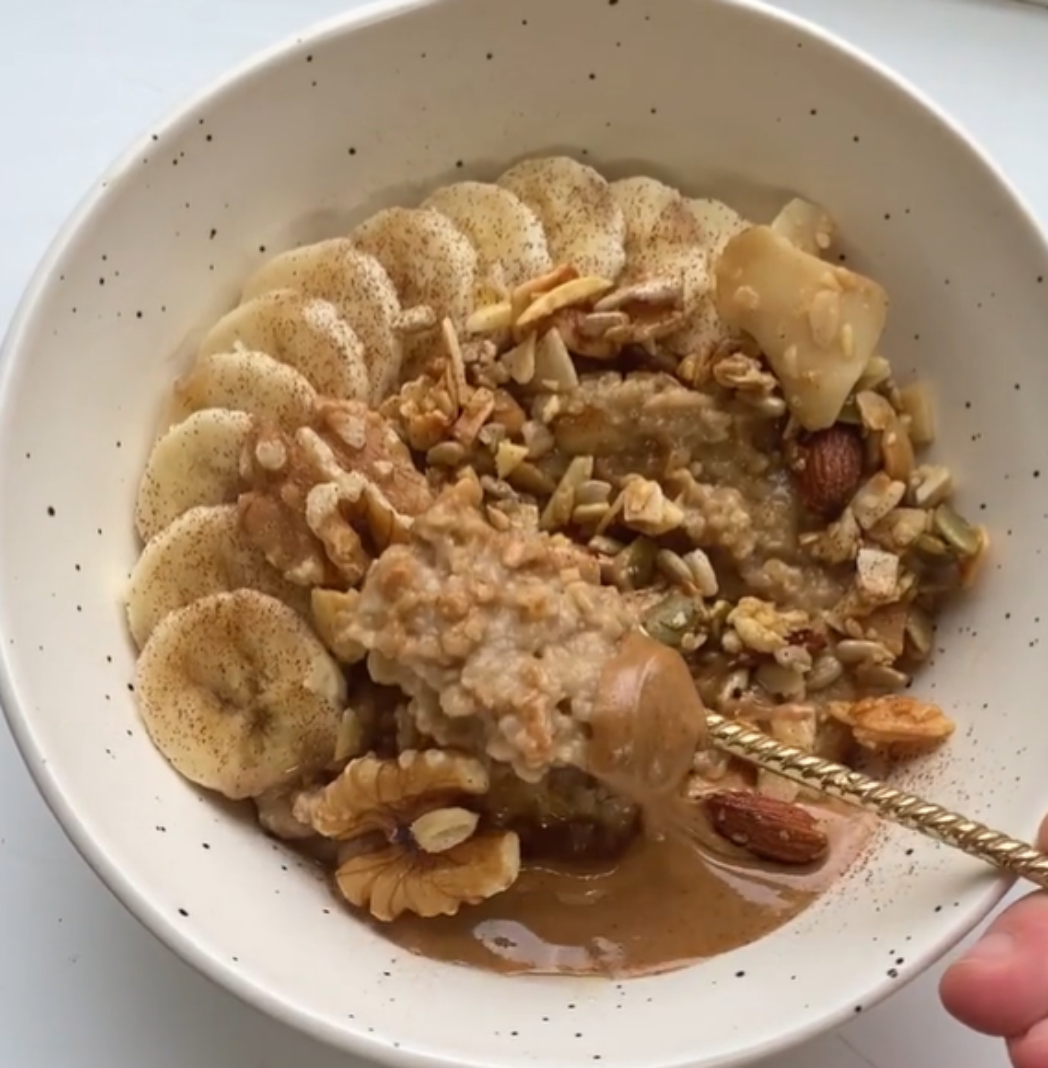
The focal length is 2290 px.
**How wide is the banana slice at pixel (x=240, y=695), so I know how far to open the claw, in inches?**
1.3 in wide.

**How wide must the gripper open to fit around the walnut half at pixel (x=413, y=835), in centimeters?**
2.7 cm

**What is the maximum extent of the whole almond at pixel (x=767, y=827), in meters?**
Probably 0.020 m.

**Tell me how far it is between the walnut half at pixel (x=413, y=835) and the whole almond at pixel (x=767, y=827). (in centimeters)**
Roughly 5.5 cm in a straight line.

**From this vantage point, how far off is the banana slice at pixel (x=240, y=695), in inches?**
Roughly 14.0 in from the viewpoint.

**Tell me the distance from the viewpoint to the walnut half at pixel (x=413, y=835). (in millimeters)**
346 mm.

